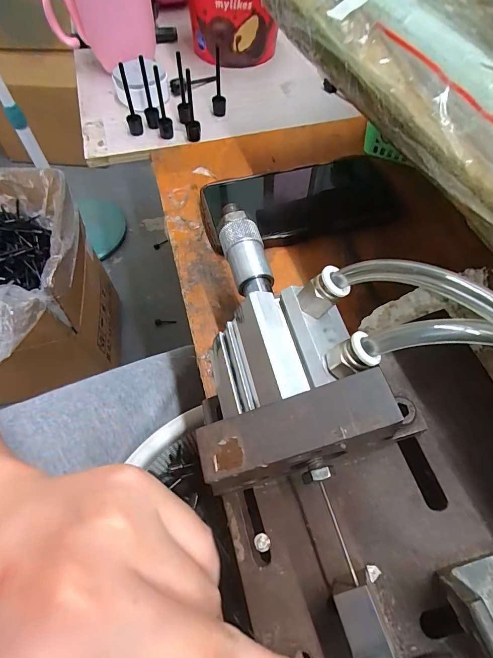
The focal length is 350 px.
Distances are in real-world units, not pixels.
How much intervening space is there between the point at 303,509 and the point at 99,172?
1493mm

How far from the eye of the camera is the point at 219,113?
0.390 meters

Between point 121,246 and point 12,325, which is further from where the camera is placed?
point 121,246

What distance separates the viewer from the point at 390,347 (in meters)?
0.129

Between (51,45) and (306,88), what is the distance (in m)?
1.207

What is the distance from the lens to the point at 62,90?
1.116 metres

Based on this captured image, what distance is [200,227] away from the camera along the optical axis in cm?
30.3

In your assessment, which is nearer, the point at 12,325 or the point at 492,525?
the point at 492,525

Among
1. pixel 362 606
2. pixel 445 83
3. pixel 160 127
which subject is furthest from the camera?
pixel 160 127

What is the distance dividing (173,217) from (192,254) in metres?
0.046

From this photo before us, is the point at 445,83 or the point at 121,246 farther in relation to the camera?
the point at 121,246

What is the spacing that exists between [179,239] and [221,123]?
0.584 ft

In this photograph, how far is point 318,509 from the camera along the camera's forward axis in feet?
0.557

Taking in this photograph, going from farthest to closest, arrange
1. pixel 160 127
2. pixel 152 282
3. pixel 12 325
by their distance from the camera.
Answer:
pixel 152 282
pixel 12 325
pixel 160 127

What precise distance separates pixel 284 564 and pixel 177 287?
1047 millimetres

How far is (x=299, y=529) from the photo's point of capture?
169 millimetres

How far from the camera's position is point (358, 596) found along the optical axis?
12.8 cm

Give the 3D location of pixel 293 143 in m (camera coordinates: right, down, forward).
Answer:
(0.048, -0.187, 0.356)

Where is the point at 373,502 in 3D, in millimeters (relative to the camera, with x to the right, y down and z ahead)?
(60, 81, 166)

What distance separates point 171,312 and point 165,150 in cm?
76.7

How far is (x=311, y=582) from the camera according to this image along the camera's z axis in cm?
16.0

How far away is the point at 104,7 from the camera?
1.197 ft

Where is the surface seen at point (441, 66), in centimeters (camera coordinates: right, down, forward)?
(8.5, -11.4, 15.3)
